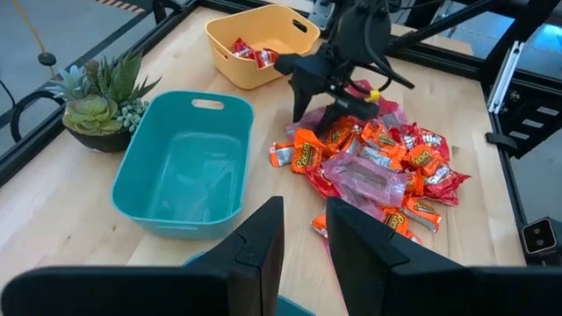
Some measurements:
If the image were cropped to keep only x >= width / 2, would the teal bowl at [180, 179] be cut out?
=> yes
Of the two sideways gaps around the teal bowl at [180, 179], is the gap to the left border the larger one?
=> no
